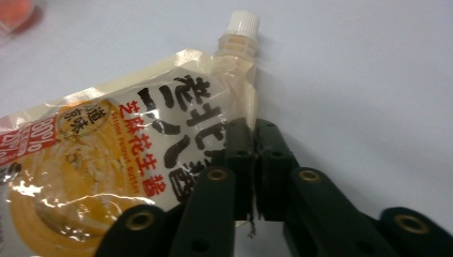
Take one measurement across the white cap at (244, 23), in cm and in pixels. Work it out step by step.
Real size: about 1.4 cm
Edges: (229, 20), (257, 27)
Apparent size = sqrt((257 - 229)^2 + (27 - 20)^2) = 29 px
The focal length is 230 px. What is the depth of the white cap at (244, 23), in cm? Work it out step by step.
Depth = focal length * real size / apparent size = 230 * 1.4 / 29 = 11.1 cm
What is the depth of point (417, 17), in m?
0.141
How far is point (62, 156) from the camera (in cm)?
9.8
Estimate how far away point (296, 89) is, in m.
0.126
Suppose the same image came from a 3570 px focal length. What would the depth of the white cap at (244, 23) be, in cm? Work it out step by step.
Depth = focal length * real size / apparent size = 3570 * 1.4 / 29 = 172.3 cm
